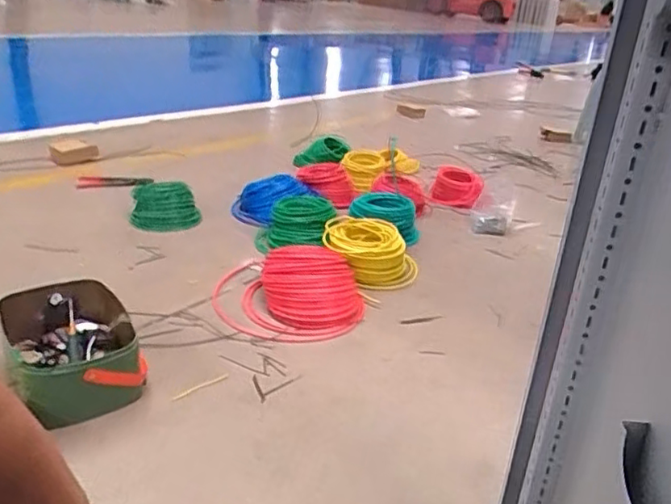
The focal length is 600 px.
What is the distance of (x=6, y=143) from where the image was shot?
2.277 metres

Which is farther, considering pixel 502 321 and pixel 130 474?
pixel 502 321

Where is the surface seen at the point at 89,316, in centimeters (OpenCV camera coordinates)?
(-51.3, 13.4, 128.3)

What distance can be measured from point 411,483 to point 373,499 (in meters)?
0.077

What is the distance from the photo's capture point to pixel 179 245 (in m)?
1.898

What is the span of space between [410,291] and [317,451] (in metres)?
0.630

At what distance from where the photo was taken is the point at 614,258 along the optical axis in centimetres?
43.1

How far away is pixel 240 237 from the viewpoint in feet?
6.154

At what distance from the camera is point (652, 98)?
15.50 inches

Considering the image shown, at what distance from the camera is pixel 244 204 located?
1.936 metres

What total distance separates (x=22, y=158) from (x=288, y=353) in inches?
57.14

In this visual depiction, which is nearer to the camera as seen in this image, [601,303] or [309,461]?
[601,303]

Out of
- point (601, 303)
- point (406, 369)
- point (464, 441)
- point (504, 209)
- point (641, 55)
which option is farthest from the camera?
point (504, 209)

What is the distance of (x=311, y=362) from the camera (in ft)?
4.331

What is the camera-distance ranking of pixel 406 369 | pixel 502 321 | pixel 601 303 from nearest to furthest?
pixel 601 303 → pixel 406 369 → pixel 502 321

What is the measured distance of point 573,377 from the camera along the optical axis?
472 mm

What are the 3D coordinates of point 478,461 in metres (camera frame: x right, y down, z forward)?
(0.268, 0.392, 1.106)

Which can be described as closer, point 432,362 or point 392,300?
point 432,362

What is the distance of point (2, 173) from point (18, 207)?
176 millimetres

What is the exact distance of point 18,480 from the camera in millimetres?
439

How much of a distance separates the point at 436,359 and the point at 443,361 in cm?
1.7

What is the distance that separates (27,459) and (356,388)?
86.3 centimetres

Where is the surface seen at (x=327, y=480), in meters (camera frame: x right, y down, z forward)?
(-0.013, 0.392, 1.030)
